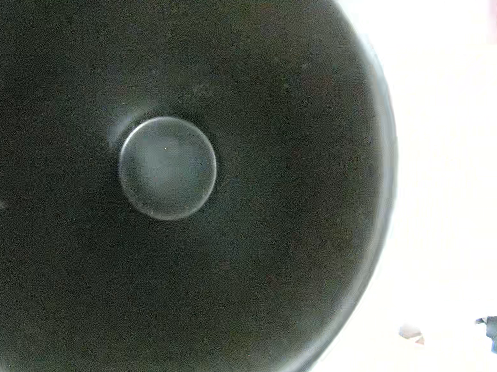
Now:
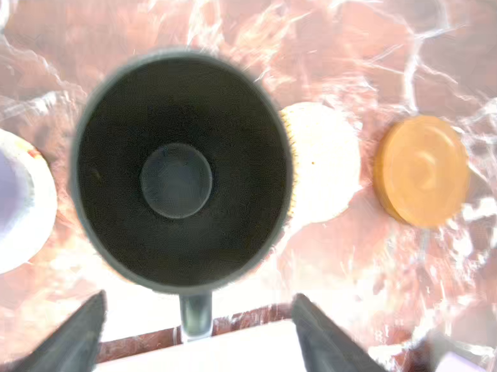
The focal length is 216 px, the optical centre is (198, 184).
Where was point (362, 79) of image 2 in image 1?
out of view
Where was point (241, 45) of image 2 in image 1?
out of view
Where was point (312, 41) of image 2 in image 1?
out of view
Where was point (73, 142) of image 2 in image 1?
moved
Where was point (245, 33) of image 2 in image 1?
out of view
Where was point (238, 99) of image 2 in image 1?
moved
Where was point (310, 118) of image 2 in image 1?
out of view
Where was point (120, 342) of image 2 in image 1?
out of view
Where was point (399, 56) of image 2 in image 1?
out of view
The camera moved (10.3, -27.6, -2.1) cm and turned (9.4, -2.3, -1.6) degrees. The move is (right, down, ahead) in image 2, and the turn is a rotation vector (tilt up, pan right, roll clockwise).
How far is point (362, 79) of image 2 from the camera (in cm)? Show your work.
Same point in image 1: out of view, so can't triangulate
Depth by eye: about 22.6 cm
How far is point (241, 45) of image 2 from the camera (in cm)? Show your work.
Same point in image 1: out of view, so can't triangulate
Depth by eye: about 20.5 cm
